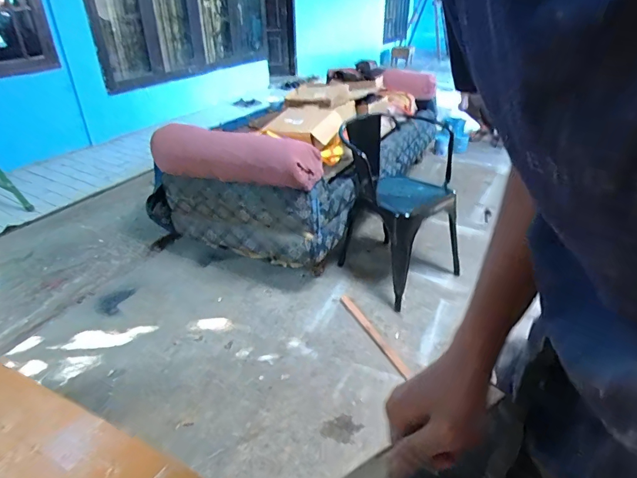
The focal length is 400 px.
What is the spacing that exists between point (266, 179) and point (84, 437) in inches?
47.14

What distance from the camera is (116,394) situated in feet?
4.461

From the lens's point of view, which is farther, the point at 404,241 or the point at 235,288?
the point at 235,288

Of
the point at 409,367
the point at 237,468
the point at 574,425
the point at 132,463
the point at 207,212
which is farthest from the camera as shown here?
the point at 207,212

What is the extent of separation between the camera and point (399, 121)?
8.121 ft

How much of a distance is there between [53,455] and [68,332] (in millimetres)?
1479

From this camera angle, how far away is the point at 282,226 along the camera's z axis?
1.668 meters

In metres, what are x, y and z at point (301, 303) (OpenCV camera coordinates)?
(-0.077, 0.277, 1.751)

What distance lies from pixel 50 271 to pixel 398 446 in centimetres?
206.6

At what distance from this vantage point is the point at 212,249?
2050mm

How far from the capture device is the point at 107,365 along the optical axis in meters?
1.463

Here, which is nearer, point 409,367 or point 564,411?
point 564,411

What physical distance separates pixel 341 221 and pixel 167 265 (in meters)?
0.921

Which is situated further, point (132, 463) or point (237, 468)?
point (237, 468)

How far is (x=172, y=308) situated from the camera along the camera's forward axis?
5.664 ft

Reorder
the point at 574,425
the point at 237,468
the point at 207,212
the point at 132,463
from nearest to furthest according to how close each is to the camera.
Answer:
the point at 574,425, the point at 132,463, the point at 237,468, the point at 207,212

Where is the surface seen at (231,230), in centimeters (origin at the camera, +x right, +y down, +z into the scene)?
(-38.6, -3.8, 174.8)

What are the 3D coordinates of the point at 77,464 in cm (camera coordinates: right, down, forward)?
(-21.4, 19.9, 35.6)

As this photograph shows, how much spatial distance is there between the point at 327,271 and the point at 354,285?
0.171 metres

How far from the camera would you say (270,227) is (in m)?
1.713

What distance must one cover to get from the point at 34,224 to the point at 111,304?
1.005 meters

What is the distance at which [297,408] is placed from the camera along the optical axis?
1320mm

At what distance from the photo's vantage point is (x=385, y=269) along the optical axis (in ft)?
7.075
